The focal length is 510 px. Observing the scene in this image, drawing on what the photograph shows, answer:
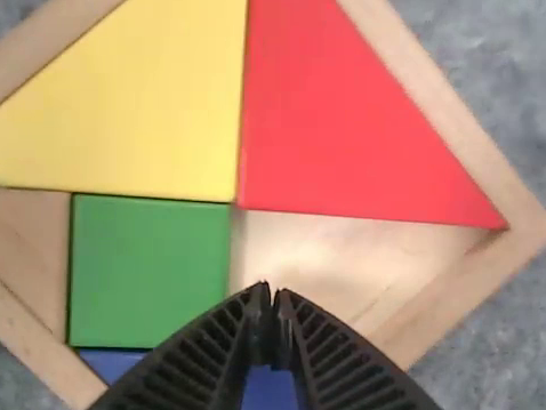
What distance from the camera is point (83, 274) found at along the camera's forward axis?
0.403 ft

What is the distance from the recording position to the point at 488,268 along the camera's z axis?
0.431 ft

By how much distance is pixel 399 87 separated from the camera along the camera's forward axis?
126 mm

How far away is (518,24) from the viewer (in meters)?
0.14

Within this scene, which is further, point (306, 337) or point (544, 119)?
point (544, 119)

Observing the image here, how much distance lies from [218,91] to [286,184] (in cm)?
2.7

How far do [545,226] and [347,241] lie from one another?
0.172 feet

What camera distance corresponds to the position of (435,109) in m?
0.13

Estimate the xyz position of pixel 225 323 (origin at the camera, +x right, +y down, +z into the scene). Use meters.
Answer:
(-0.011, 0.027, 0.116)

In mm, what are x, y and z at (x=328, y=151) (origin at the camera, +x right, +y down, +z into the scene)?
(14, -13, 125)

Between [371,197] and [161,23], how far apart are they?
6.4 cm

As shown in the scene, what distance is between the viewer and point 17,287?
123 millimetres

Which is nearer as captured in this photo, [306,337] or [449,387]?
[306,337]

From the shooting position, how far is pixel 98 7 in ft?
0.40

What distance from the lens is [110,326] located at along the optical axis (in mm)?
124

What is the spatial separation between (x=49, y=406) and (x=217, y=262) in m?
0.06

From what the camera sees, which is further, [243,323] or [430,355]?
[430,355]

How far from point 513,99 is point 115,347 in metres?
0.12

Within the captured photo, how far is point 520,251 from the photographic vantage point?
132 millimetres

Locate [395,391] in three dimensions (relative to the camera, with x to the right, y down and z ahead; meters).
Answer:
(0.022, 0.033, 0.090)

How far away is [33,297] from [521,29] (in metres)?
0.14
